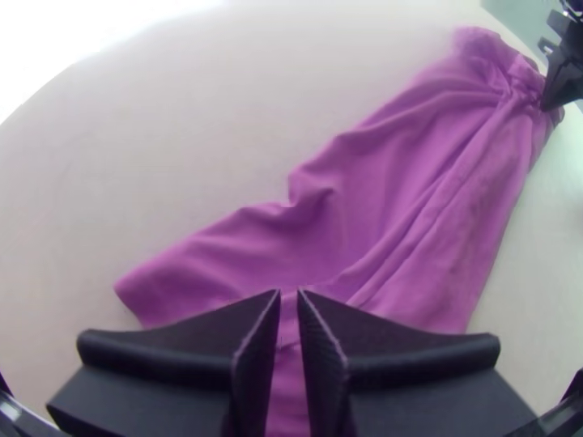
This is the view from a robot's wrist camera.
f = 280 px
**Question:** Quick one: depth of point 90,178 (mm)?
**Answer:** Close to 170 millimeters.

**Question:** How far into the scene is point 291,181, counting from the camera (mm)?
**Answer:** Close to 180 millimeters.

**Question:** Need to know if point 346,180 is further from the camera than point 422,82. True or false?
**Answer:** false

